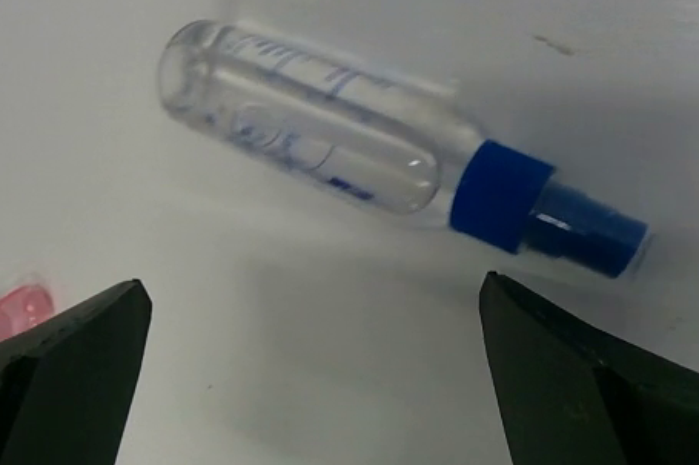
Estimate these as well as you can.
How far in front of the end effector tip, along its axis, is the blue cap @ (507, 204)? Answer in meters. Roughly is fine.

0.01 m.

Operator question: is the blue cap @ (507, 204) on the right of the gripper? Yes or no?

Yes.

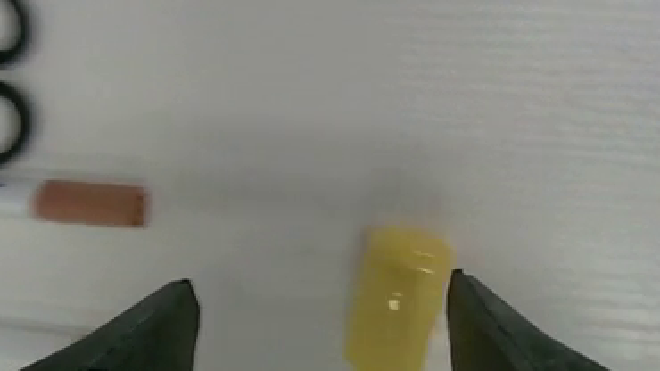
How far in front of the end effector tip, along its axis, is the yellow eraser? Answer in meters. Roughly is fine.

0.03 m.

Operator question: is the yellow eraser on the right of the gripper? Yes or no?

Yes.

